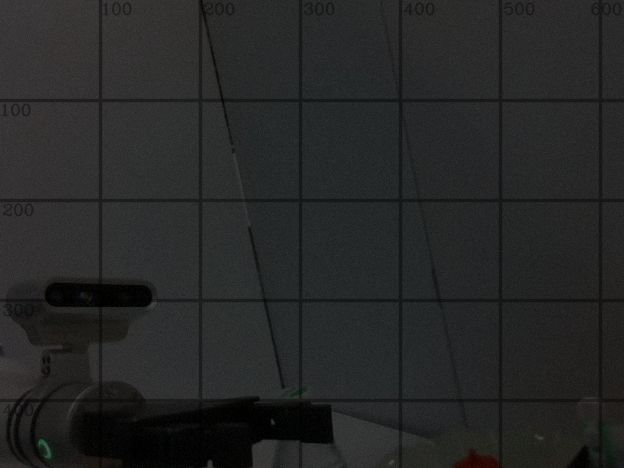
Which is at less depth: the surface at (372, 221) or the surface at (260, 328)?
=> surface at (372, 221)
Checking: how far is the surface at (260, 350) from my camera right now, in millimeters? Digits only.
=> 1024
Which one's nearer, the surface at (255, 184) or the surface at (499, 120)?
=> surface at (499, 120)
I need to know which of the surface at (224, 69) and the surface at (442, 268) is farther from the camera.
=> surface at (224, 69)
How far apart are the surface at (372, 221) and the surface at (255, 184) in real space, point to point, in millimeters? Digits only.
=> 289
